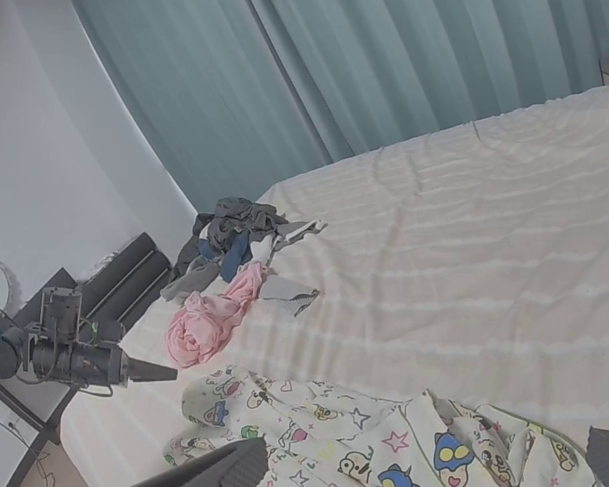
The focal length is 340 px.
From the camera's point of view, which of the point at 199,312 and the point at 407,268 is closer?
the point at 407,268

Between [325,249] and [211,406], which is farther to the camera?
[325,249]

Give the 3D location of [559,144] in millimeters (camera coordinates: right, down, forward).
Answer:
(555, -242, 613)

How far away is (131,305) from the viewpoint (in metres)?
2.58

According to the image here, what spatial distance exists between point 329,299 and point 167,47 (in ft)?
7.22

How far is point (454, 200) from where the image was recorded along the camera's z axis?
0.69 meters

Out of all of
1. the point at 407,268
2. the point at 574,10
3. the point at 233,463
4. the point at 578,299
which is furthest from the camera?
the point at 574,10

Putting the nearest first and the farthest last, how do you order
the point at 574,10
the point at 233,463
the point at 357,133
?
1. the point at 233,463
2. the point at 574,10
3. the point at 357,133

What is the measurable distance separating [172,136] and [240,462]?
281.0 centimetres

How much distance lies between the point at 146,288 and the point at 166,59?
1620mm

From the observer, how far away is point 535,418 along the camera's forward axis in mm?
248

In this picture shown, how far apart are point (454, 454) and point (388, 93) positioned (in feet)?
5.24

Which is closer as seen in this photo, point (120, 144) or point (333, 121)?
point (333, 121)

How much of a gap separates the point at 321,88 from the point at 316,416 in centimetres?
168.2

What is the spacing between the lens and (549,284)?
357 mm

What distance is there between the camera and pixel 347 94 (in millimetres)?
1657

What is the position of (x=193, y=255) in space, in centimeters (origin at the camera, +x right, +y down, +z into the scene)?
(-41.6, 4.2, 131.0)

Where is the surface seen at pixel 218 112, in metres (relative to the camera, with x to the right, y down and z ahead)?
(-0.567, -0.817, 2.183)

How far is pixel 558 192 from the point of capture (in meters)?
0.49

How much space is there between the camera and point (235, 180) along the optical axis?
2.48 metres

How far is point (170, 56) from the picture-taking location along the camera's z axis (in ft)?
6.94

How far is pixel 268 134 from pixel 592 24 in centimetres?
176.0

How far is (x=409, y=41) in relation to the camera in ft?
4.37
